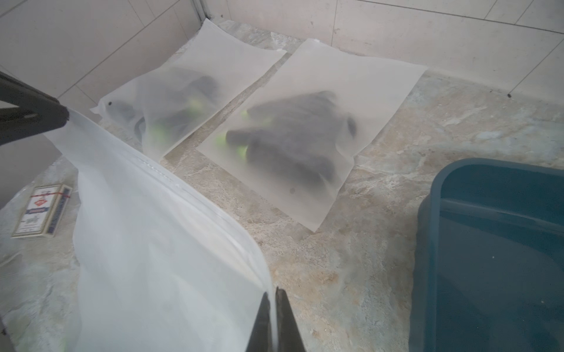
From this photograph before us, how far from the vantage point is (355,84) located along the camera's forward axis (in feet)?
1.23

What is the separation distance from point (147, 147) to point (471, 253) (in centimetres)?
49.9

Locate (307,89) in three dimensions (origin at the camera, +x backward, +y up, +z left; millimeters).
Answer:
(-388, 177, -67)

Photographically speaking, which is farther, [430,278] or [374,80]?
[374,80]

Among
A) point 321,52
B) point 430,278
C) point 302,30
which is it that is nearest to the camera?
point 430,278

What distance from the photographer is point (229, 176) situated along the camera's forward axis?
337mm

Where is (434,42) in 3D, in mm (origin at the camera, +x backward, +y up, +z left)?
(-339, 230, -277)

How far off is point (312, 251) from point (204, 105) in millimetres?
312

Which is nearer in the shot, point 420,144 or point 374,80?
point 420,144

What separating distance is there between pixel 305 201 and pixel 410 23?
0.34 m

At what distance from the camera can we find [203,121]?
14.50 inches

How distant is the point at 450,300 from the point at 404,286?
4.7 centimetres

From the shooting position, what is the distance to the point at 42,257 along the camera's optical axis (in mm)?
330

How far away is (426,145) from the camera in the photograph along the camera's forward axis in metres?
0.31

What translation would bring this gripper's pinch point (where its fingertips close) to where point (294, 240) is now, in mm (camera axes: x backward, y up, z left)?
(-183, -21, -29)

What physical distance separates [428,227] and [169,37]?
2.356 feet

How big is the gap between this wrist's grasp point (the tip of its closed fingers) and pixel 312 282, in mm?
179

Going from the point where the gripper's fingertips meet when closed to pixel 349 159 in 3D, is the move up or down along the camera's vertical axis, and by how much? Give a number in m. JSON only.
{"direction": "up", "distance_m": 0.090}

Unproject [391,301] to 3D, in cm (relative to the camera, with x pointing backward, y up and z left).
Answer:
(-23.4, -12.7, -14.0)

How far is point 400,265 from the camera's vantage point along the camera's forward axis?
9.75 inches

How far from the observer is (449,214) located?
0.26 m

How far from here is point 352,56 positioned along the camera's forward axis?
0.40 m

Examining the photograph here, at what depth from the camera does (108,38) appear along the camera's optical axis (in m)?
0.46

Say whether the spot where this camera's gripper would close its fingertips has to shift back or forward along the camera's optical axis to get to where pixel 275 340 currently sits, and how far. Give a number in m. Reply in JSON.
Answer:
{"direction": "back", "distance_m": 0.030}

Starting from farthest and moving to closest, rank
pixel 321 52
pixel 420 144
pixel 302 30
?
pixel 302 30, pixel 321 52, pixel 420 144

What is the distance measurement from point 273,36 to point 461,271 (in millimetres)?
550

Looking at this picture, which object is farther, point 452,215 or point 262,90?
point 262,90
